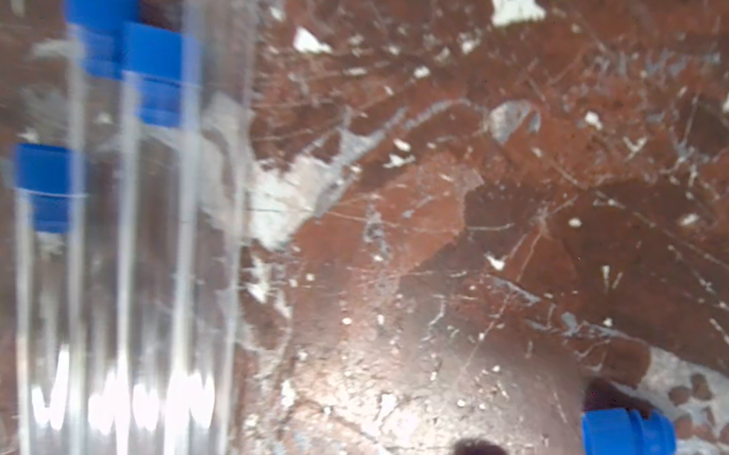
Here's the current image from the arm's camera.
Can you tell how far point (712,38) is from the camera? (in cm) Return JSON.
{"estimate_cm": 11.7}
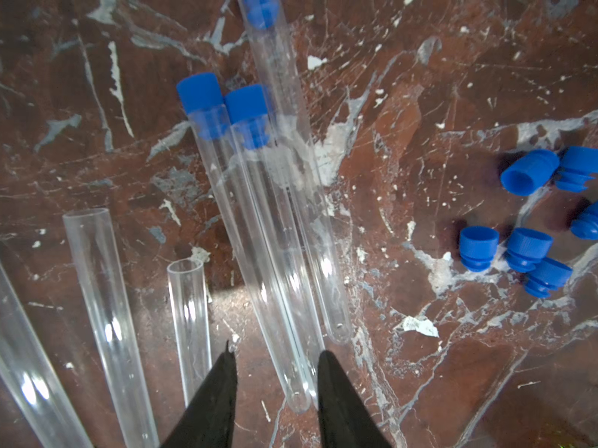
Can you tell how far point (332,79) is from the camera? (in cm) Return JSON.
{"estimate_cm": 11.1}
